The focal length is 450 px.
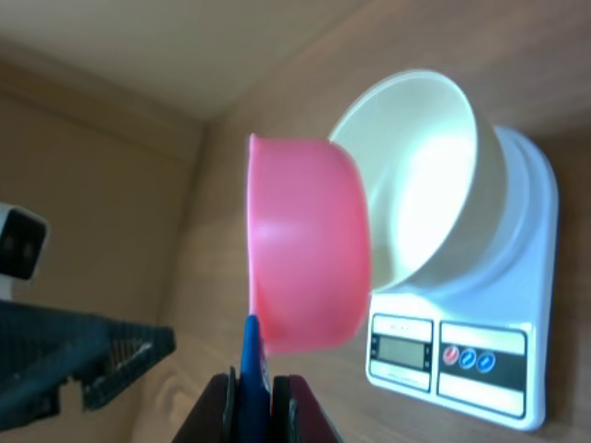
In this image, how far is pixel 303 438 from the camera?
0.07 meters

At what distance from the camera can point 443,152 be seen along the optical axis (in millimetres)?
366

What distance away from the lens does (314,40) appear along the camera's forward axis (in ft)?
2.36

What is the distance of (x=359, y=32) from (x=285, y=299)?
1.896ft

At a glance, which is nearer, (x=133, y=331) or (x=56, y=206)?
(x=133, y=331)

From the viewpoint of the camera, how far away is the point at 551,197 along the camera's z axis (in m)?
0.31

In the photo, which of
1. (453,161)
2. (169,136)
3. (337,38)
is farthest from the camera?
(169,136)

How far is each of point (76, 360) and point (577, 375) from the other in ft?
0.95

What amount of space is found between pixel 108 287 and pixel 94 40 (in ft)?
1.62

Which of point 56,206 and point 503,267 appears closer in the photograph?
point 503,267

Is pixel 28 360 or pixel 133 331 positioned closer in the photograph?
pixel 28 360

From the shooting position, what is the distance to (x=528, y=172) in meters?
0.32

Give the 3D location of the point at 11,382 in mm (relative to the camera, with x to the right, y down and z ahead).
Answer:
(-129, 73, 191)

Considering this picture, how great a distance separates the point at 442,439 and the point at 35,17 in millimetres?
902

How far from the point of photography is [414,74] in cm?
33.1

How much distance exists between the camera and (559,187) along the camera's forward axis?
1.080 feet

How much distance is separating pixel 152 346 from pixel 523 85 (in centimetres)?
35.0

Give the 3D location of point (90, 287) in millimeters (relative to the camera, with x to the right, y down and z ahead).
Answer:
(-431, 138, 908)

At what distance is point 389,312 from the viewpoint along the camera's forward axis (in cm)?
39.5

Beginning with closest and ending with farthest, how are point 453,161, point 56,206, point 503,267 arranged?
1. point 503,267
2. point 453,161
3. point 56,206

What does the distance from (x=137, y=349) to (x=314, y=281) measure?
8.58 inches

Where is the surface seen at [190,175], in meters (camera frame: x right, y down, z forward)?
(-0.251, -0.110, 1.054)

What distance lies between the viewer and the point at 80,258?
2.965ft
